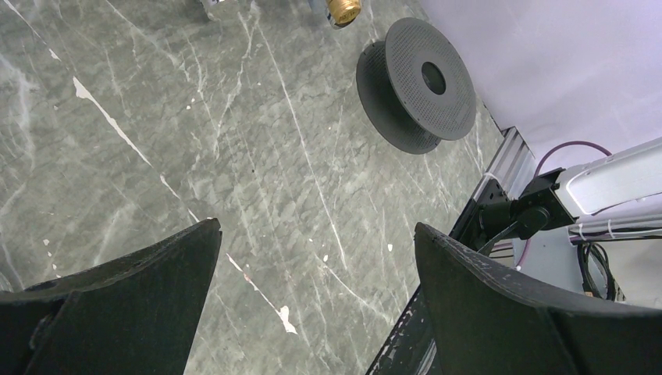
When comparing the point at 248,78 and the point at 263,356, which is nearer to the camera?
the point at 263,356

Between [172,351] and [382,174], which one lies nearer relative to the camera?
[172,351]

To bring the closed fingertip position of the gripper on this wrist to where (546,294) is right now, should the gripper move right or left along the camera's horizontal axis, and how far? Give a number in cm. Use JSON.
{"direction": "right", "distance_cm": 5.3}

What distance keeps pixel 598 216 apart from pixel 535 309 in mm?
896

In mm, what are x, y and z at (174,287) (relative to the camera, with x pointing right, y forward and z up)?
(-49, 106, -31)

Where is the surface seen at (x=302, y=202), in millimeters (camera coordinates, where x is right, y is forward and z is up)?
(-33, 404, -16)

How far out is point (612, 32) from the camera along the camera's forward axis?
0.562 m

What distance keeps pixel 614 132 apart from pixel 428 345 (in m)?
0.562

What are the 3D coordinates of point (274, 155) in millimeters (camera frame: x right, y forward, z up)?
(-66, 399, 40)

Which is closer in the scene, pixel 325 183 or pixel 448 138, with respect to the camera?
pixel 325 183

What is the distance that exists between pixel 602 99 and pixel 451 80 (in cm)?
33.5

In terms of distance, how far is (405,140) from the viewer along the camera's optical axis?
530 mm

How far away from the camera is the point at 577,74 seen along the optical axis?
62.6 centimetres

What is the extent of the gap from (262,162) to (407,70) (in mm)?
246

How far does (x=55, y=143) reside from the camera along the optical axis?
28.4 centimetres

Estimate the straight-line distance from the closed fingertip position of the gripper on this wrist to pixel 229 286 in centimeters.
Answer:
22.3

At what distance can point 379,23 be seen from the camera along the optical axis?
1.876 ft

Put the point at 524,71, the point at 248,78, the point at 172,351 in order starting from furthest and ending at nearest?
the point at 524,71
the point at 248,78
the point at 172,351

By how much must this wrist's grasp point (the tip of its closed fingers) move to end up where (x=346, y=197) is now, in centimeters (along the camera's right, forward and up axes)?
(2.7, 29.4, 0.7)

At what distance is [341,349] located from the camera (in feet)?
1.270

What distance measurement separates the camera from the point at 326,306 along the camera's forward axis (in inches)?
15.36

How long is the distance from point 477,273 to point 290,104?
375 millimetres

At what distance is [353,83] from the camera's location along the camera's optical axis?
0.501 meters

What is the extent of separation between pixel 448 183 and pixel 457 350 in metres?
0.503

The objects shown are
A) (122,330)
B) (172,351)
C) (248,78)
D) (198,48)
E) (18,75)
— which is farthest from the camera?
(248,78)

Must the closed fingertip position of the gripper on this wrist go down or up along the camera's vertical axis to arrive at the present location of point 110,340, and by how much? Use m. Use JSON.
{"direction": "down", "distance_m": 0.017}

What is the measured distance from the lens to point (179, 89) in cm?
35.4
